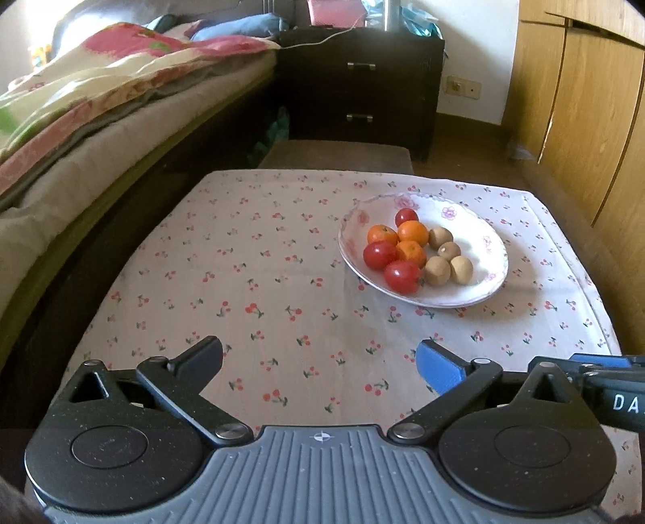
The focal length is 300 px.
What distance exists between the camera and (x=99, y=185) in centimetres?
27.0

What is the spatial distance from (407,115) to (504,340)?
3.099 ft

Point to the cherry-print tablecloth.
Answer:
[250,258]

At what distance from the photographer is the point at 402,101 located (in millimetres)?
906

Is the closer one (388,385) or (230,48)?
(388,385)

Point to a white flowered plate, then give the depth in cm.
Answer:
[477, 232], 31.8 cm

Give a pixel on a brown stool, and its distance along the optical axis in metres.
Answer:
(339,155), 0.529 metres

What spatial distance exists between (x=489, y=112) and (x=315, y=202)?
1332mm

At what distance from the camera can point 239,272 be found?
12.08 inches

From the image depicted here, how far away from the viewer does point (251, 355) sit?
0.793ft

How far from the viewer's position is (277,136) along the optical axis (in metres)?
0.965

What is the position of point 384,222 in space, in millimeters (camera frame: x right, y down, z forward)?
(75, -59, 351)

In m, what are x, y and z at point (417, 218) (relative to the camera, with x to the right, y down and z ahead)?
(0.112, -0.063, 0.336)

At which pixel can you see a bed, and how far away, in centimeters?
(81, 132), 24.0 centimeters

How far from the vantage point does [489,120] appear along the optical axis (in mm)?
1201

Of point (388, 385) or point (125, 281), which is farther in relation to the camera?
point (125, 281)

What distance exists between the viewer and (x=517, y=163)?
108.2 cm

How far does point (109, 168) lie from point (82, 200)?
0.058m

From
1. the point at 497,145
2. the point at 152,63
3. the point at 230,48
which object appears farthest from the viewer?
the point at 497,145

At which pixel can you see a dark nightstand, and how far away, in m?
(358,88), 0.894 m

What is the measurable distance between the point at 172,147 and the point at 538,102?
1272 mm

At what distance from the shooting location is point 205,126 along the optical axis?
49.6 cm
